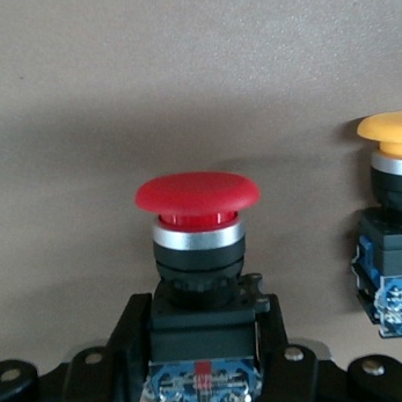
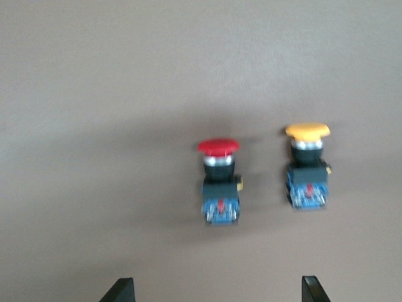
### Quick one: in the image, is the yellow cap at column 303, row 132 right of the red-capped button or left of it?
right

